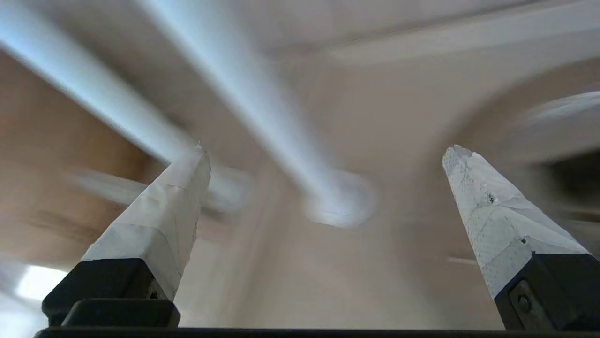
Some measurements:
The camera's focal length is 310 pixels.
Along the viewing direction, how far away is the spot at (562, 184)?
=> 0.220 metres
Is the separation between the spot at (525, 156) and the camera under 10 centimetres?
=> no
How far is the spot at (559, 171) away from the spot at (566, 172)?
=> 0.004 metres
